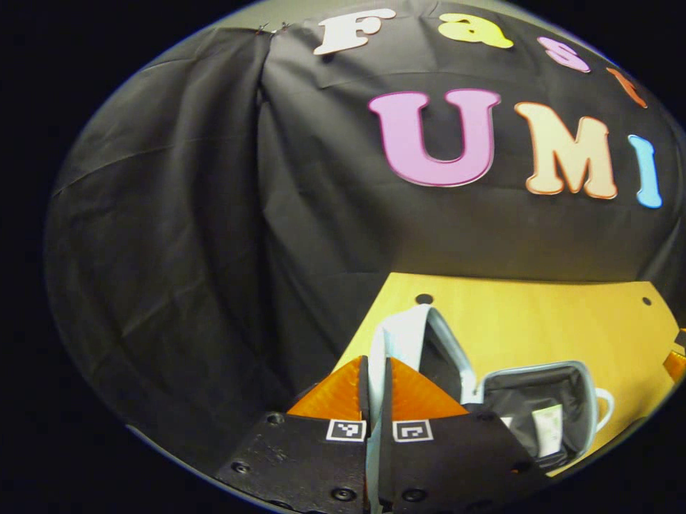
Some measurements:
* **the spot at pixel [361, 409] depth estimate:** 76 mm
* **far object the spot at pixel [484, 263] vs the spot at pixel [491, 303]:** the spot at pixel [484, 263]
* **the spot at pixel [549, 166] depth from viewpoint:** 364 mm
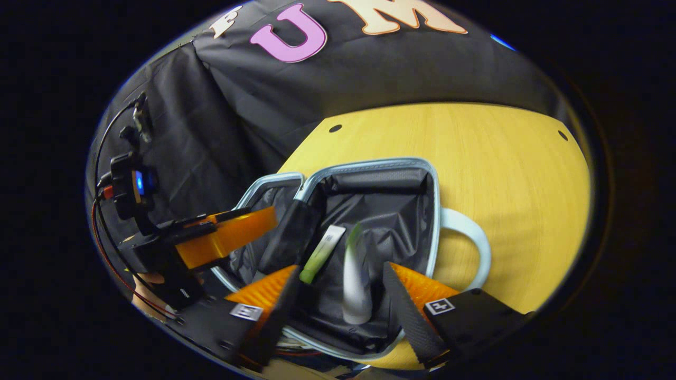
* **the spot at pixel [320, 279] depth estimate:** 274 mm
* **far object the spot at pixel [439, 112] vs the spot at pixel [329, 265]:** the spot at pixel [439, 112]
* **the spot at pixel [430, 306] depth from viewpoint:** 60 mm
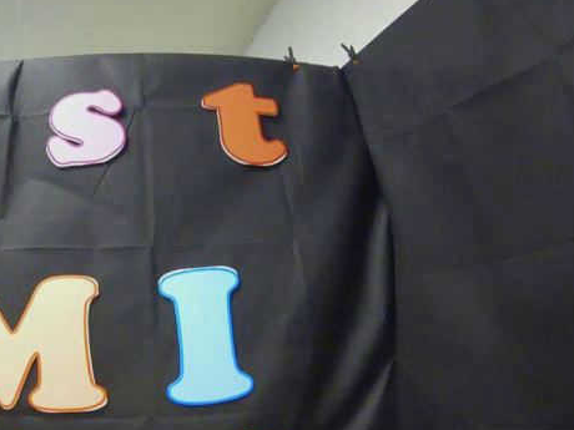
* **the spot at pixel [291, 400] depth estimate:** 743 mm
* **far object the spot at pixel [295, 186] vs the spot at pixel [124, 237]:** the spot at pixel [295, 186]
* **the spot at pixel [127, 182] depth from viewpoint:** 816 mm
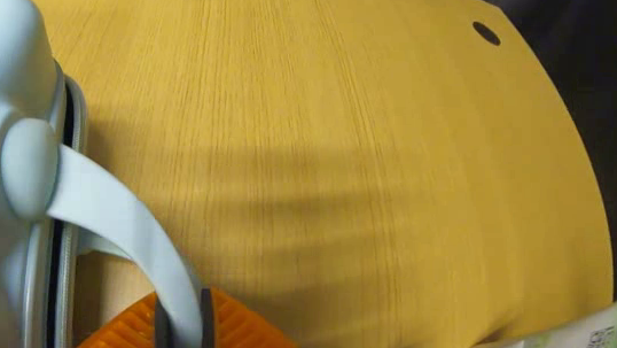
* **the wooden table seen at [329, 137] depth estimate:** 293 mm
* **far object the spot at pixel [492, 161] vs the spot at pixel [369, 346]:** the spot at pixel [492, 161]
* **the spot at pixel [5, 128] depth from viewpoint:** 87 mm
